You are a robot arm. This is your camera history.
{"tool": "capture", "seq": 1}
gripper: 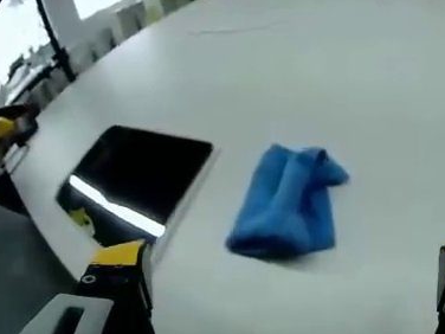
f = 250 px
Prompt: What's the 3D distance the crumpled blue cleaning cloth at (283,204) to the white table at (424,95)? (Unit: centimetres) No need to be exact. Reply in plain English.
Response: Straight-line distance, the crumpled blue cleaning cloth at (283,204) to the white table at (424,95): 24 centimetres.

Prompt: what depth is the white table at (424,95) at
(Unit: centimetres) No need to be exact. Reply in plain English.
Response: The camera sees the white table at (424,95) at a depth of 22 centimetres.

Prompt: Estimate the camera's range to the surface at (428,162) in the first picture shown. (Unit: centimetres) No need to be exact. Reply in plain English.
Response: The distance from the camera to the surface at (428,162) in the first picture shown is 17 centimetres.

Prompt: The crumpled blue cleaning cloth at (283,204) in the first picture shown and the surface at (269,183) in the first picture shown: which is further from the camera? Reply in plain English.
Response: From the camera's viewpoint, the farther of the crumpled blue cleaning cloth at (283,204) in the first picture shown and the surface at (269,183) in the first picture shown is the surface at (269,183) in the first picture shown.

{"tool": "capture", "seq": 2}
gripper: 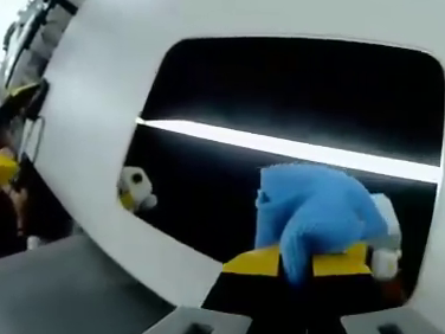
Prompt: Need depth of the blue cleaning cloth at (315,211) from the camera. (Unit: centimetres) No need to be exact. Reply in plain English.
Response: The camera depth at the blue cleaning cloth at (315,211) is 9 centimetres.

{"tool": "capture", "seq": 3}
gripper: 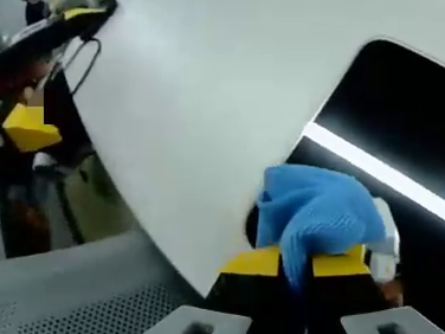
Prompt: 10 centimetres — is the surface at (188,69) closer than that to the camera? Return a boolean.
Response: False

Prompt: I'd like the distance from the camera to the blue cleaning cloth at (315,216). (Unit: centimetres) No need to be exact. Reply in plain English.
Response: The distance from the camera to the blue cleaning cloth at (315,216) is 9 centimetres.

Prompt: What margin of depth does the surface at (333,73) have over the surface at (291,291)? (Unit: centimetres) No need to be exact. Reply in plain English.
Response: Relative to the surface at (291,291), the surface at (333,73) is further back by 6 centimetres.

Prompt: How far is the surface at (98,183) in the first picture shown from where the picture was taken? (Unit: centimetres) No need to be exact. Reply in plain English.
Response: Relative to the camera, the surface at (98,183) in the first picture shown sits at a depth of 30 centimetres.

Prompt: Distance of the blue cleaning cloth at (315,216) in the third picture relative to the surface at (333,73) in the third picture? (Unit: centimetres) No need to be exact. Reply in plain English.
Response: The distance of the surface at (333,73) in the third picture from the blue cleaning cloth at (315,216) in the third picture is about 10 centimetres.

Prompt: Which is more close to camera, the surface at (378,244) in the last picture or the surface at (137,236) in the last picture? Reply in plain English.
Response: In the depth comparison of the surface at (378,244) in the last picture and the surface at (137,236) in the last picture, the closer one is the surface at (378,244) in the last picture.

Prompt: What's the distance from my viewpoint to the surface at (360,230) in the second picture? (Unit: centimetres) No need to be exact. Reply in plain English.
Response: The distance from the camera to the surface at (360,230) in the second picture is 9 centimetres.

